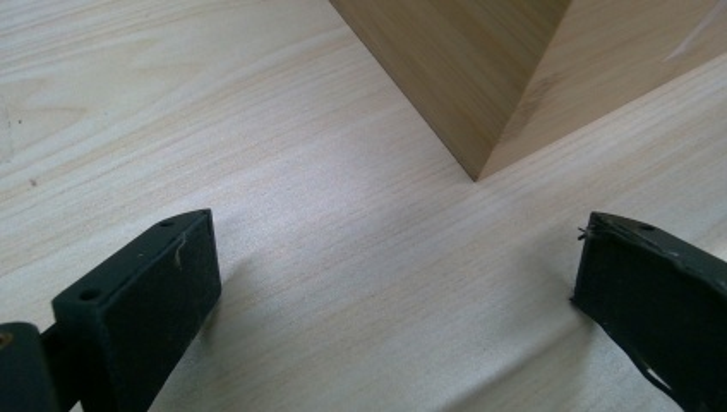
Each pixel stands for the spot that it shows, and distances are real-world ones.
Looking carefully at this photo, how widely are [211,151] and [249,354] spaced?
6.3 cm

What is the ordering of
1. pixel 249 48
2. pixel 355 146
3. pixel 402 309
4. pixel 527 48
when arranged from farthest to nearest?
1. pixel 249 48
2. pixel 355 146
3. pixel 402 309
4. pixel 527 48

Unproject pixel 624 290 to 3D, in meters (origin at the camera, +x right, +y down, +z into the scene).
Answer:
(0.051, 0.017, 0.073)

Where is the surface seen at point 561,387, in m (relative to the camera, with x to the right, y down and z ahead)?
(0.047, 0.043, 0.087)

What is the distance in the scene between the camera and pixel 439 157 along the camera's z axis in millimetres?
115

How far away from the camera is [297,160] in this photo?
0.379 ft

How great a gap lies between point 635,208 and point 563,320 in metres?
0.042

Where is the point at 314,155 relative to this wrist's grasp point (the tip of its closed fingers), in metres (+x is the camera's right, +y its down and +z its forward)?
(-0.025, -0.023, 0.003)

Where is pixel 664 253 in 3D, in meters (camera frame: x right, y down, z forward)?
(0.052, 0.008, 0.064)

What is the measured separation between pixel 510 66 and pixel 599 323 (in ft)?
0.205

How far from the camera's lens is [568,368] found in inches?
3.50

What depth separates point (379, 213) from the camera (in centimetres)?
10.7

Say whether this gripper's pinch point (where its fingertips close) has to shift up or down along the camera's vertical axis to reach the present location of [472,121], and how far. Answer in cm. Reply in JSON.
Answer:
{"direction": "up", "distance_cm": 3.0}

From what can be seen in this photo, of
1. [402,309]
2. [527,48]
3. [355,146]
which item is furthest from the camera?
[355,146]

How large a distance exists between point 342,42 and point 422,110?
0.148 ft

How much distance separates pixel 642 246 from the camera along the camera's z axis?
6.8cm

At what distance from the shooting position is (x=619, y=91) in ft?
0.357

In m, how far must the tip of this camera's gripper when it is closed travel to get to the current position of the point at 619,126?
0.081

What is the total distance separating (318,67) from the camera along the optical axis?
0.436 ft

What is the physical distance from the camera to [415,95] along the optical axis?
0.392ft

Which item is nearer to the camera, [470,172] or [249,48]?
[470,172]

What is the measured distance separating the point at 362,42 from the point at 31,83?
11.9 cm

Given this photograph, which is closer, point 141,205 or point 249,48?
point 141,205

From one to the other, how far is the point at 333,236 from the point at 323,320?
2.3 centimetres

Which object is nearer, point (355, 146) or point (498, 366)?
point (498, 366)

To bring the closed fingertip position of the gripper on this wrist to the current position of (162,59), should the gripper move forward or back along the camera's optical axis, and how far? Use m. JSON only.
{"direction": "forward", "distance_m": 0.022}

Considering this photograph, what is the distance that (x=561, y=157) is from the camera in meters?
0.115
